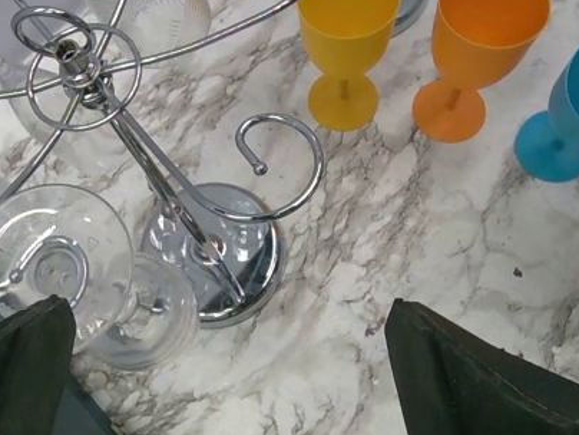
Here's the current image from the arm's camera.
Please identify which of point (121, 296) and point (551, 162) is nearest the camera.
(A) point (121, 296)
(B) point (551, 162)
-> A
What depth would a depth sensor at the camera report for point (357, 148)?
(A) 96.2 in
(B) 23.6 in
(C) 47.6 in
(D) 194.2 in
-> B
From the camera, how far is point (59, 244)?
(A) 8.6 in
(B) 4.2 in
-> A
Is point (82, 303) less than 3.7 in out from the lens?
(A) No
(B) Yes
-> A
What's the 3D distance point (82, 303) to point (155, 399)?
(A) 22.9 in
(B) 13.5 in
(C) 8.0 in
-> B
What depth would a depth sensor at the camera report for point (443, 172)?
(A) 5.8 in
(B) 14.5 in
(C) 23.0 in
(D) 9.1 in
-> C
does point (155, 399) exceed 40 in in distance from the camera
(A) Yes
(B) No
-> B
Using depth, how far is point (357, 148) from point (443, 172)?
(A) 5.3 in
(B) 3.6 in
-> B
